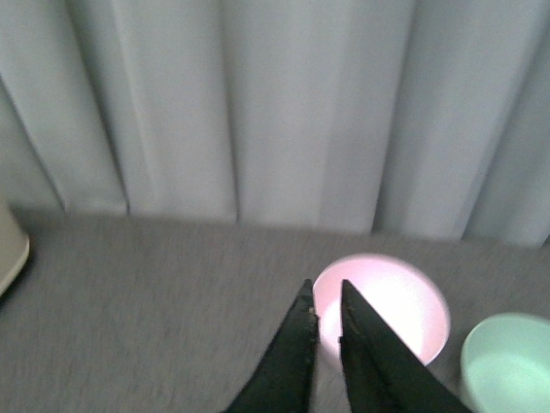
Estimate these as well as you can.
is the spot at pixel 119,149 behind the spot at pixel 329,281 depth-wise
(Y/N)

Y

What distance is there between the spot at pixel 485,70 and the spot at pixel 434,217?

approximately 7.1 in

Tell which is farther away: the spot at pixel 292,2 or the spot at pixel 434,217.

the spot at pixel 434,217

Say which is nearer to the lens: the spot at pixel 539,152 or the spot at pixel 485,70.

the spot at pixel 485,70

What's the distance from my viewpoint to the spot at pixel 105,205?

approximately 19.9 in

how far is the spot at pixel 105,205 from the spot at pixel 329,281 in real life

approximately 12.3 in

